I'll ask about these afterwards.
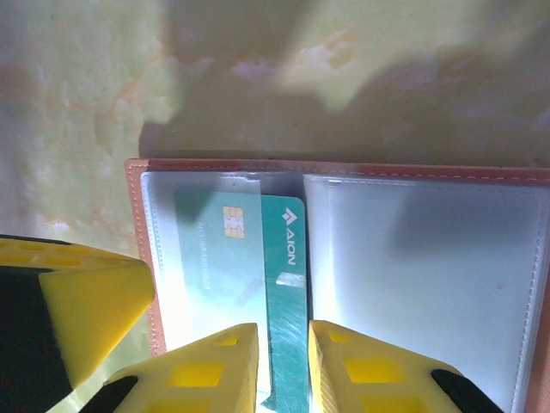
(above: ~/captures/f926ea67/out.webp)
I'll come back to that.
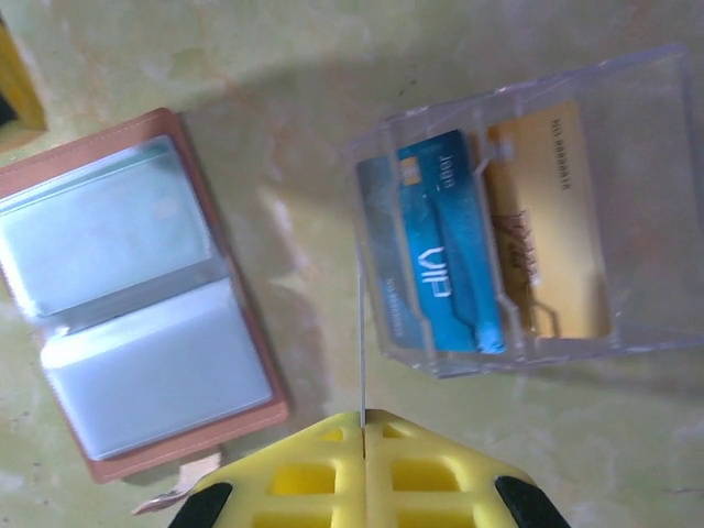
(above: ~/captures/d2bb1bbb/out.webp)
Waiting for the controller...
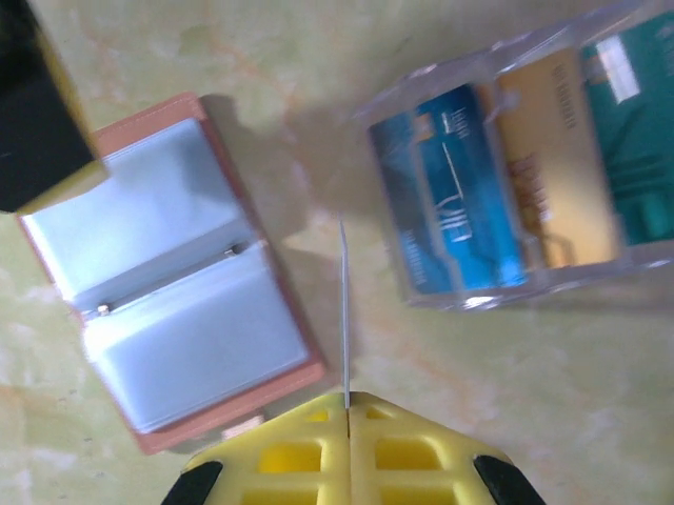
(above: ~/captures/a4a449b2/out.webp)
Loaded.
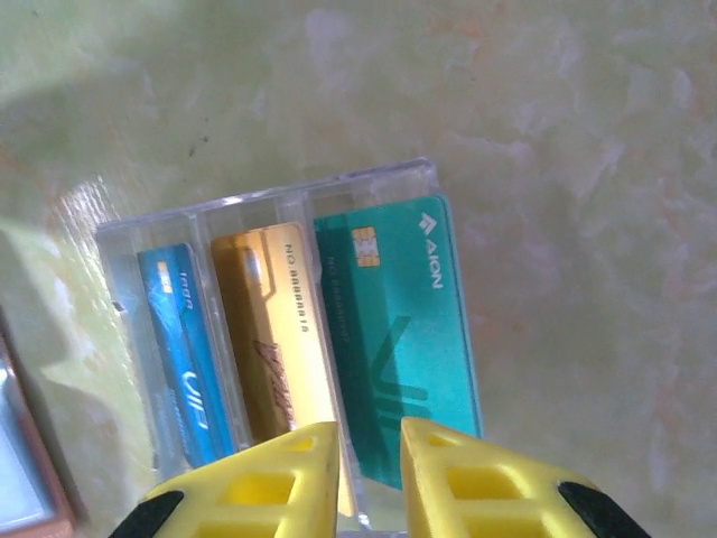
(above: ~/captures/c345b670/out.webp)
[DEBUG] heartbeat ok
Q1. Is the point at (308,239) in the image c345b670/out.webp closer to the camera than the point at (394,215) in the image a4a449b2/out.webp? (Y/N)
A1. Y

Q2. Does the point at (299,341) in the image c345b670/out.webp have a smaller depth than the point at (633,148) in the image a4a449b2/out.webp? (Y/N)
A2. Y

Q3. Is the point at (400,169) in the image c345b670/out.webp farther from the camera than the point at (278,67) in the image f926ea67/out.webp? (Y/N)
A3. Y

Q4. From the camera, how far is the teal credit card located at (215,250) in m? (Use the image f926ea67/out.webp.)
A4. 0.124 m

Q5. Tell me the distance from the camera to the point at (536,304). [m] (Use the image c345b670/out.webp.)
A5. 0.172 m

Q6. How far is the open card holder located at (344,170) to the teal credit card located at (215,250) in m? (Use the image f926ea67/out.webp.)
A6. 0.056 m

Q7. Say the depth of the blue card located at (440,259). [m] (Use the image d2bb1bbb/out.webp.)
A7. 0.177 m

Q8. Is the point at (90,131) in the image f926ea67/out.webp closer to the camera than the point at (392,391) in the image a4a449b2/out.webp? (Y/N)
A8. Y

